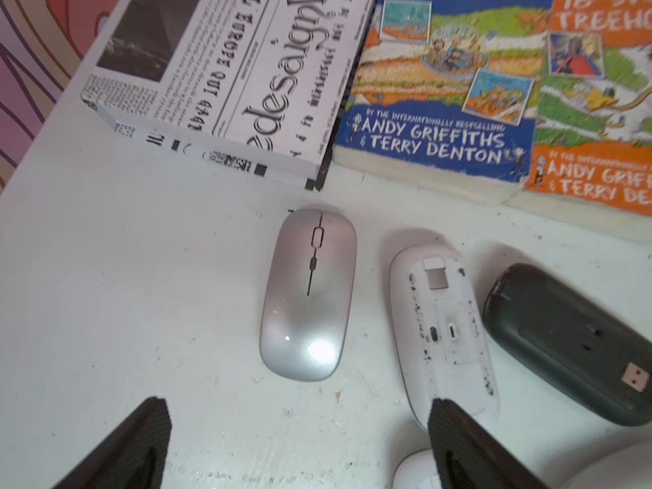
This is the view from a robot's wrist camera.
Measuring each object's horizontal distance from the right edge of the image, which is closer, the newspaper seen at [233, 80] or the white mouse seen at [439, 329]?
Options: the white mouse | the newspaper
the white mouse
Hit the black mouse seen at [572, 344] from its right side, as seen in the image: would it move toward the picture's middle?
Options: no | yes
yes
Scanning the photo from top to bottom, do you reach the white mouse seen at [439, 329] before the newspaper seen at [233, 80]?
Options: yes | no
no
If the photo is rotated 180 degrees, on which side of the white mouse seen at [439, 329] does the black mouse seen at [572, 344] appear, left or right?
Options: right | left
left
